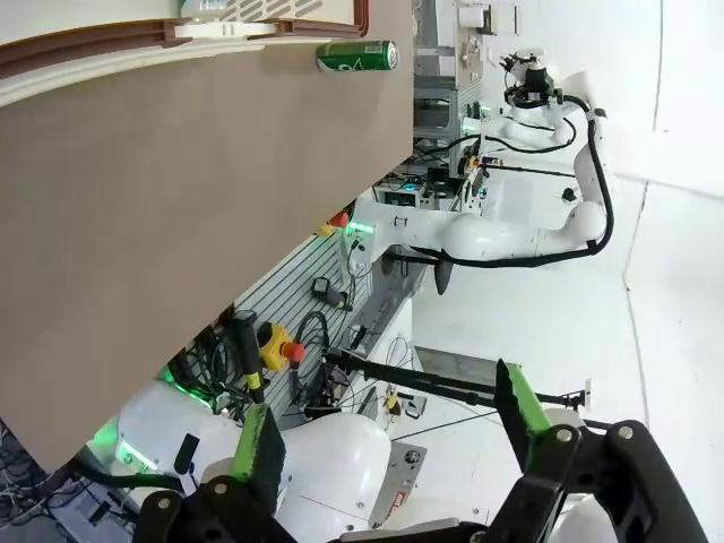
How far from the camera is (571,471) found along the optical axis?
95 mm

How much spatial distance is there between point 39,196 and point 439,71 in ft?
13.503

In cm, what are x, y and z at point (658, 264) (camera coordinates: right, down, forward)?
(365.3, -18.7, 412.5)

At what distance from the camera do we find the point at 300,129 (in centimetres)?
63.5

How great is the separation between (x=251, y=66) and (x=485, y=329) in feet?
12.728

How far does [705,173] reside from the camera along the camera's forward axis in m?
3.337

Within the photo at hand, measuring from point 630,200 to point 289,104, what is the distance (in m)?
4.689

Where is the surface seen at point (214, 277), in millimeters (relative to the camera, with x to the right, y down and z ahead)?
(-196, -2, 521)

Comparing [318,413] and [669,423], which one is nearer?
[318,413]

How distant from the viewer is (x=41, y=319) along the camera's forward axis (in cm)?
29.4

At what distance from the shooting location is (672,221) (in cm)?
380.2

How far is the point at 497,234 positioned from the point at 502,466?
2229 millimetres

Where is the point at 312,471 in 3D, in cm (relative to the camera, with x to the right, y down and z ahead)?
(-6.1, 23.7, 46.7)

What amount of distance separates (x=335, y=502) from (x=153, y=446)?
28.1cm

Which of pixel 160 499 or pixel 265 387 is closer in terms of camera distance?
pixel 160 499

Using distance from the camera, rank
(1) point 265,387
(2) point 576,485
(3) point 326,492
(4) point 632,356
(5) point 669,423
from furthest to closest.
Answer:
(4) point 632,356
(5) point 669,423
(1) point 265,387
(3) point 326,492
(2) point 576,485

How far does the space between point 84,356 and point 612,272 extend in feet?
17.600

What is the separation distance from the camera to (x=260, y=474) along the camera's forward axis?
12.3 centimetres

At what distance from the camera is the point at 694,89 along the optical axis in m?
2.974

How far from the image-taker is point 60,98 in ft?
0.870

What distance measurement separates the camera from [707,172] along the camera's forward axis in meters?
3.309

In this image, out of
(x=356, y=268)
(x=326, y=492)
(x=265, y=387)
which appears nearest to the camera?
(x=326, y=492)

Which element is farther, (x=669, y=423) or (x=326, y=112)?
(x=669, y=423)
